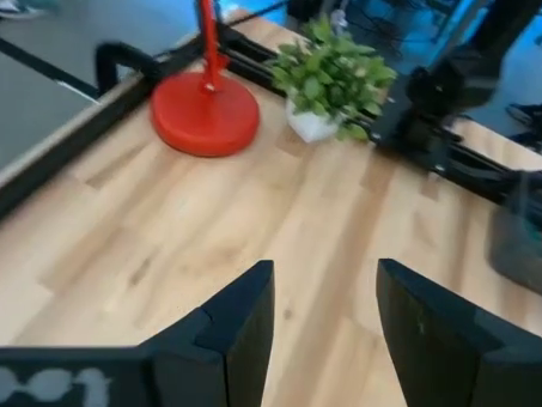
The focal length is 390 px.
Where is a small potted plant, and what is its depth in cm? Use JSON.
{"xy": [333, 76], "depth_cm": 47.9}
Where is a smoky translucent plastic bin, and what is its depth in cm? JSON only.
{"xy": [524, 255], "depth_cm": 48.9}
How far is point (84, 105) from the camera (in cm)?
161.9
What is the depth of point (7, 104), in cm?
152.1
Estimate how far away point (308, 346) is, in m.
0.398
